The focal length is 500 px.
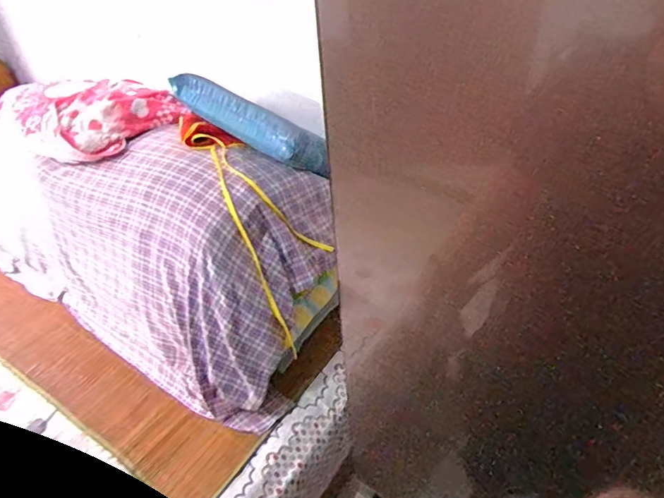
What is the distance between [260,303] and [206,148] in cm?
38.5

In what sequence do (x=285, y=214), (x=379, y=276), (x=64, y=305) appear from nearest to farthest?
(x=285, y=214) → (x=64, y=305) → (x=379, y=276)

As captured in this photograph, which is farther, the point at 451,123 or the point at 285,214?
the point at 451,123

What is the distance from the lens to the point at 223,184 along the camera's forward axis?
1.074 m

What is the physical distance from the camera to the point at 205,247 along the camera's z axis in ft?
3.334

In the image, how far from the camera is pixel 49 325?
4.459ft

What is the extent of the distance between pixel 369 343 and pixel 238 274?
0.425m

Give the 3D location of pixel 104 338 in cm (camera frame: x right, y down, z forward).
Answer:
(-60.7, 23.9, 130.9)

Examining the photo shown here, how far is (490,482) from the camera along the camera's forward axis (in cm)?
110.8

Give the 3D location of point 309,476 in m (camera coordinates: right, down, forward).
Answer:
(-0.050, 0.503, 1.098)

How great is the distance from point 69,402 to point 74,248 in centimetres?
37.7

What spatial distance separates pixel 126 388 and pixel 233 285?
447mm

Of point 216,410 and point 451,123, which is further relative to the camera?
point 451,123

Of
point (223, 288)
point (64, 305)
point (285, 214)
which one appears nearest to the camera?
point (223, 288)

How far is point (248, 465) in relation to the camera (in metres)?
1.068

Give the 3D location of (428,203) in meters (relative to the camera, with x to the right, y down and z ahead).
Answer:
(0.293, -0.138, 1.515)

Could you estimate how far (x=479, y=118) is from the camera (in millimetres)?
1399

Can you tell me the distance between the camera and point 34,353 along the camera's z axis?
1.317 meters

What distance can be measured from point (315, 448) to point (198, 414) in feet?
0.927

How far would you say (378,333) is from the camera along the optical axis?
4.250ft

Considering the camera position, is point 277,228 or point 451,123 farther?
point 451,123

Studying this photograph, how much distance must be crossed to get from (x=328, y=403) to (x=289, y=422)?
0.104 m

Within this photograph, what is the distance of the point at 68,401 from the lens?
1207 millimetres
